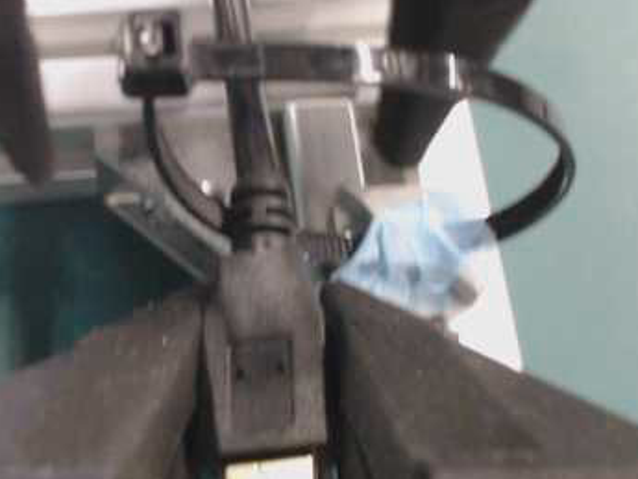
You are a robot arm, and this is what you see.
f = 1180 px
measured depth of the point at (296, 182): 17.8cm.
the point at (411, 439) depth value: 9.0cm.
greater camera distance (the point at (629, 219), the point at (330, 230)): The point at (629, 219).
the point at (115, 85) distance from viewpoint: 17.8cm.
